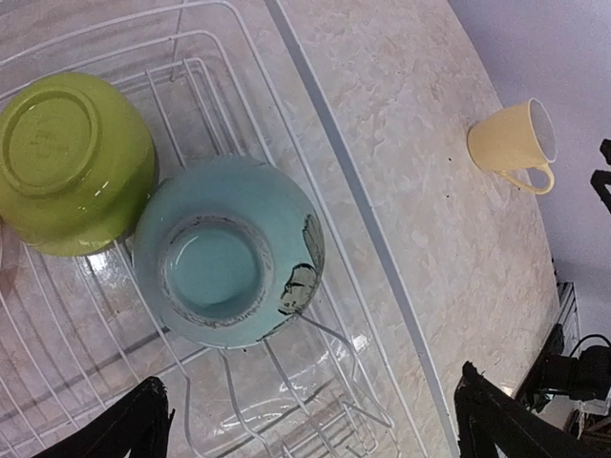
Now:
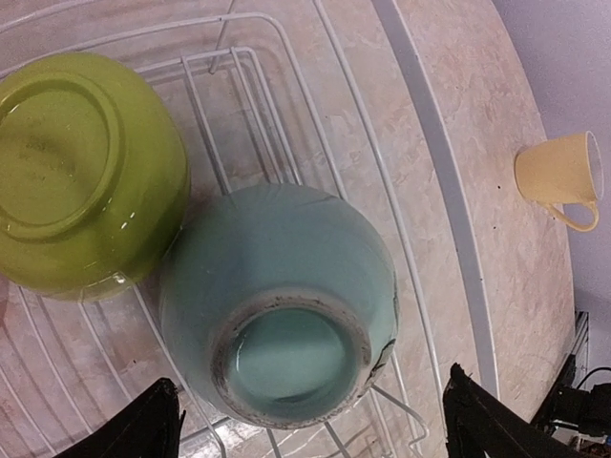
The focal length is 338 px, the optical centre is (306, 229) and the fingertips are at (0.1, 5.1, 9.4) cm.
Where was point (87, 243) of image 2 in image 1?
[76, 199]
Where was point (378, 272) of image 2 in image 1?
[287, 207]
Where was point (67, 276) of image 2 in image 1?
[62, 225]
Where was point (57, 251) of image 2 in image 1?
[54, 205]
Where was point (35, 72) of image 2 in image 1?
[37, 87]
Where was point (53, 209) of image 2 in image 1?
[53, 176]
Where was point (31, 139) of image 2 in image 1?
[39, 132]
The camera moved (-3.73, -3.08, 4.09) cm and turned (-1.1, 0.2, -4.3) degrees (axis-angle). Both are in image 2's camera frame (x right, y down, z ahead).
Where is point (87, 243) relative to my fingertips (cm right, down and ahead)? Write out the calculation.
Same point in image 1: (76, 199)
Lens distortion: too large to triangulate
Depth by eye ≈ 9.6 cm
Right of the camera ≈ -7.3 cm
Down from the camera ≈ 0.5 cm
Offset = (right, down, depth) − fingertips = (-7.3, 0.5, 9.6) − (0.1, 5.1, 9.4) = (-7.4, -4.6, 0.2) cm
Would the fingertips close on that exact spot? no
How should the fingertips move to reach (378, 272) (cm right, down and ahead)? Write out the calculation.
Same point in image 1: (287, 207)
Lens distortion: small
Corrected for the turn = (287, 207) rotated by (1.1, -0.2, 4.3) degrees = (288, 199)
Shift in x = 288 − 378 = -90 px
Pixels from centre = 288 − 306 = -18 px
Depth = (focal length × move right − pixels from centre × move ahead) ÷ shift = (338 × (-3.73) − (-18) × 4.09) ÷ (-90) = (-1260.74 − (-73.62)) ÷ (-90) = -1187.12 ÷ (-90) = 13.2 cm
Right of the camera = (x − centre x) × depth ÷ focal length = (378 − 306) × 13.2 ÷ 338 = 2.8 cm
Down from the camera = (y − centre y) × depth ÷ focal length = (272 − 229) × 13.2 ÷ 338 = 1.7 cm
Offset = (right, down, depth) − fingertips = (2.8, 1.7, 13.2) − (0.1, 5.1, 9.4) = (2.7, -3.4, 3.8) cm
Would the fingertips close on that exact spot? no
